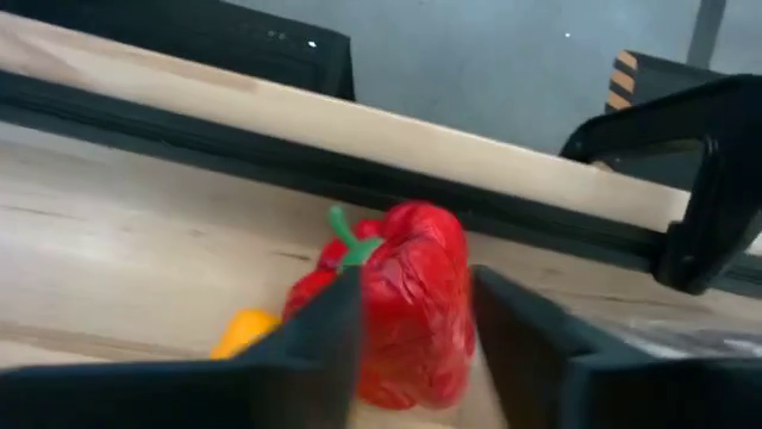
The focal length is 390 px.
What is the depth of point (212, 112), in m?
0.17
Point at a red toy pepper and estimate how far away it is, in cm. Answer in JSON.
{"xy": [406, 248], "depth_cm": 12.4}
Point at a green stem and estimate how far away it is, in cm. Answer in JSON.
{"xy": [345, 234], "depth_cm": 14.5}
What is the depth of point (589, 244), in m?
0.18
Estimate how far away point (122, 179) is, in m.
0.17
